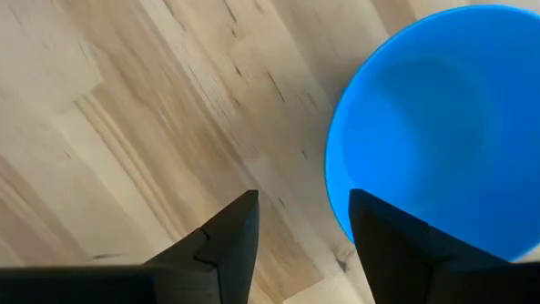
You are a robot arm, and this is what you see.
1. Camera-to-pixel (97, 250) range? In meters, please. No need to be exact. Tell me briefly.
Approximately 0.19 metres.
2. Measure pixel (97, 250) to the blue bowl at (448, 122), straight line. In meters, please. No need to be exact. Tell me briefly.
Straight line: 0.22 metres.
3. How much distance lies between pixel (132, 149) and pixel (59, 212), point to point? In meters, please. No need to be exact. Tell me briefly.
Somewhere around 0.06 metres.
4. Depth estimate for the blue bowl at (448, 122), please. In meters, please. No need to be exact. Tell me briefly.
It's roughly 0.17 metres from the lens.
